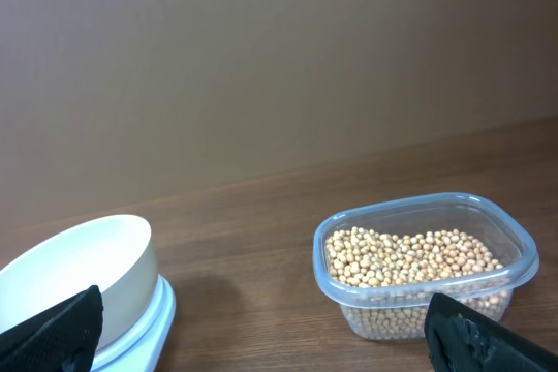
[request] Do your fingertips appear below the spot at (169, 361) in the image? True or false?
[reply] False
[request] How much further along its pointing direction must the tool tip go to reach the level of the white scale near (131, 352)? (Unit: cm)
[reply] 13.9 centimetres
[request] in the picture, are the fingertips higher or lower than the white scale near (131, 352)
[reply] Higher
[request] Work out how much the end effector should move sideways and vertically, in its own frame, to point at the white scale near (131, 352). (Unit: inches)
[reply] Left: 4.8 inches, then down: 7.6 inches
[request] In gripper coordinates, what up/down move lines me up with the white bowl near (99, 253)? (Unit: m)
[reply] Down: 0.165 metres
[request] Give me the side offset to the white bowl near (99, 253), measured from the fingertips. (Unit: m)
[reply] Left: 0.197 metres
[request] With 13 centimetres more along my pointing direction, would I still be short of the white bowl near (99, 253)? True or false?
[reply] True
